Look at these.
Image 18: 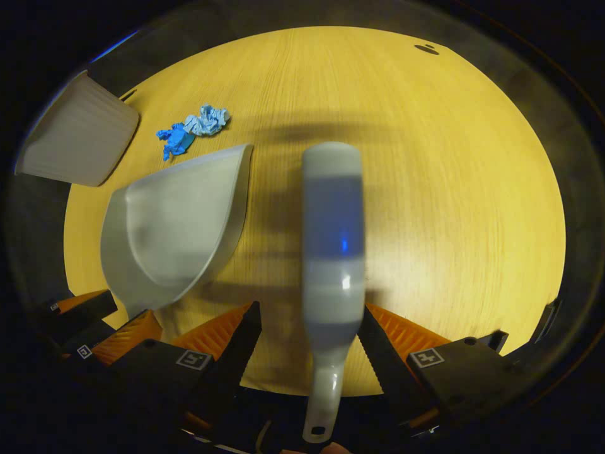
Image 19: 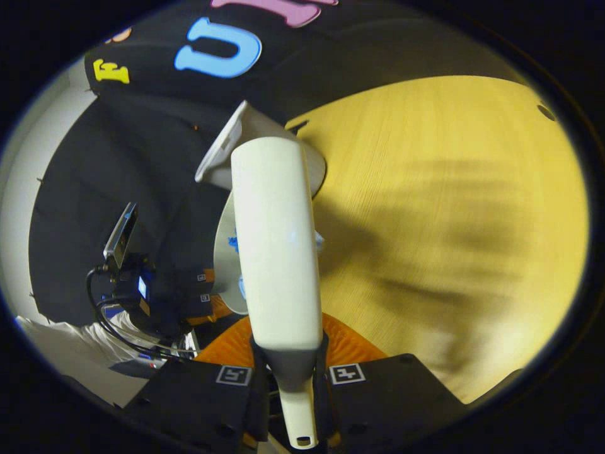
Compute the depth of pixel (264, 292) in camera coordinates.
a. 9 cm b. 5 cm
a
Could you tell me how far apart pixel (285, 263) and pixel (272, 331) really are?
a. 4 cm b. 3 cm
a
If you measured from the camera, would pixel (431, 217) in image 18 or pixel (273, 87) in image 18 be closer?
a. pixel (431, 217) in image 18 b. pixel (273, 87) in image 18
a
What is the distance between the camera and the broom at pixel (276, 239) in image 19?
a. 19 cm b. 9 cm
b
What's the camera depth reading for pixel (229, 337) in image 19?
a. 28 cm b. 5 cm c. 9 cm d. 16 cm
c
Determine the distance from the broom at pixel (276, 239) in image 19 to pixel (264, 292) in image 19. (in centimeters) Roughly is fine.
3 cm
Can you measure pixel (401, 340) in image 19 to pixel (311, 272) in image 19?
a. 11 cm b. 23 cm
b
